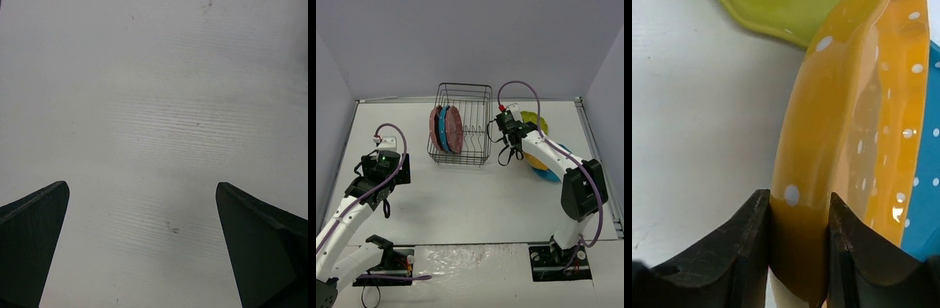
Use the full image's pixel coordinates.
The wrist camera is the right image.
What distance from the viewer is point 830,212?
0.117 metres

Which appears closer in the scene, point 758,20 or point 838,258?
point 838,258

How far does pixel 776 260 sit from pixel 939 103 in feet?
0.814

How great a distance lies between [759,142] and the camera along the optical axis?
0.894 ft

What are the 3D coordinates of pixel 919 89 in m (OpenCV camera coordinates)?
(0.078, -0.038, 0.225)

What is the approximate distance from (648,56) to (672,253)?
5.07 inches

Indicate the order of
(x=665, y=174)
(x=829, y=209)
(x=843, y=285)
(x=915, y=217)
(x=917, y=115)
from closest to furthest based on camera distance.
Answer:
(x=843, y=285) < (x=829, y=209) < (x=917, y=115) < (x=665, y=174) < (x=915, y=217)

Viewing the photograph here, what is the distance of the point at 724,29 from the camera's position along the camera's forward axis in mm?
250

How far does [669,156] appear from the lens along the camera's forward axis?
250 millimetres

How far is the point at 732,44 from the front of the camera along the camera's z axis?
25.3 cm

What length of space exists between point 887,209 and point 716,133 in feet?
0.394

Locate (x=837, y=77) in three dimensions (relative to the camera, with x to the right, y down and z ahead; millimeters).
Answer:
(17, -24, 123)

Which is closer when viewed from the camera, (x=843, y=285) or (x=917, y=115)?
(x=843, y=285)

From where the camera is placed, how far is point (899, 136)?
9.07 inches

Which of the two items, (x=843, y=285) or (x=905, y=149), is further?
(x=905, y=149)

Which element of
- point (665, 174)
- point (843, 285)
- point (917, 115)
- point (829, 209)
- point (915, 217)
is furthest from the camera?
point (915, 217)

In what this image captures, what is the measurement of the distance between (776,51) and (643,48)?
3.41 inches

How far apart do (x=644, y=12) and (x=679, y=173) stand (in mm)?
102

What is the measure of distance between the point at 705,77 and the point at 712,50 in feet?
0.060

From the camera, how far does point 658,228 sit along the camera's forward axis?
0.834 ft

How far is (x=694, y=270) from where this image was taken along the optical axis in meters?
0.074

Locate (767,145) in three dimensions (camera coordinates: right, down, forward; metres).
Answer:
(-0.013, -0.006, 0.275)

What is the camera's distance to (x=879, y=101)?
0.706 ft
